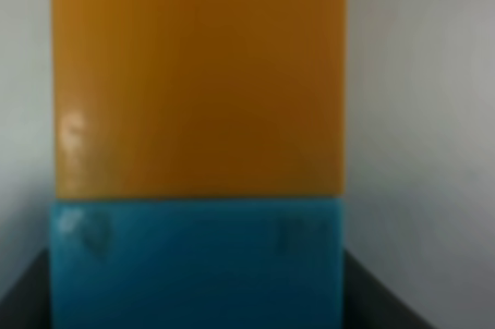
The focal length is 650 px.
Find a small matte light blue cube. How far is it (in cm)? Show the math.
Pixel: (196, 269)
Edges: (50, 284), (341, 284)
Size in pixels = 341 - 50 = 291 px
Real size: about 4.3 cm
Distance = focal length * real size / size in pixels = 650 * 4.3 / 291 = 9.6 cm
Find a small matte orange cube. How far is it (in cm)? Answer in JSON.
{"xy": [198, 45], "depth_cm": 9.5}
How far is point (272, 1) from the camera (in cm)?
9.4
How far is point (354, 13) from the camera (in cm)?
12.2
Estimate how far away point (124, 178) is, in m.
0.096
